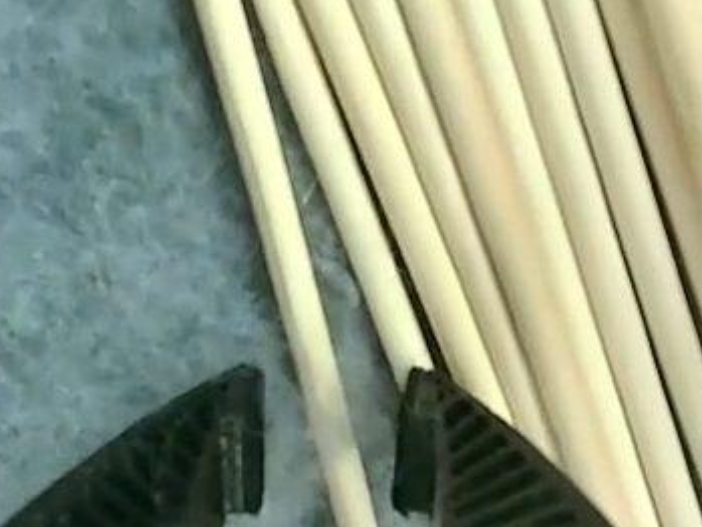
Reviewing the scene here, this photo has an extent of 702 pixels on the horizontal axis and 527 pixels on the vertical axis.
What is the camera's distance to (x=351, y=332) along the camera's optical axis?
4.91 inches

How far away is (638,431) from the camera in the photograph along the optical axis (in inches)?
4.94

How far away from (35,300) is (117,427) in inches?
0.84

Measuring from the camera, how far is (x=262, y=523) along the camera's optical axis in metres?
0.133

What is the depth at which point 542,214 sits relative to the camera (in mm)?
116

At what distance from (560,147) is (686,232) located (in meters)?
0.020

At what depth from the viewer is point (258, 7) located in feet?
0.356

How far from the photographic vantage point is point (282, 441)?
12.9 cm

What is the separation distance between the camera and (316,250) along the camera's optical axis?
0.121m

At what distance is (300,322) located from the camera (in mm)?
122

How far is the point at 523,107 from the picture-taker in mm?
113

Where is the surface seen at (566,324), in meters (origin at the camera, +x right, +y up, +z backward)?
(0.028, -0.008, -0.120)

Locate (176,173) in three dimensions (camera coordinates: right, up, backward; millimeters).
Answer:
(-23, 12, -117)

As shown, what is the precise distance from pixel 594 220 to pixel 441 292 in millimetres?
21

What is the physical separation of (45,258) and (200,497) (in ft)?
0.132

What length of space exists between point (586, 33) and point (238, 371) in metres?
0.062

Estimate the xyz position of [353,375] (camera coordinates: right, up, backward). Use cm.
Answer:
(0.0, -1.5, -12.6)

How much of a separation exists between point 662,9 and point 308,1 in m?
0.042
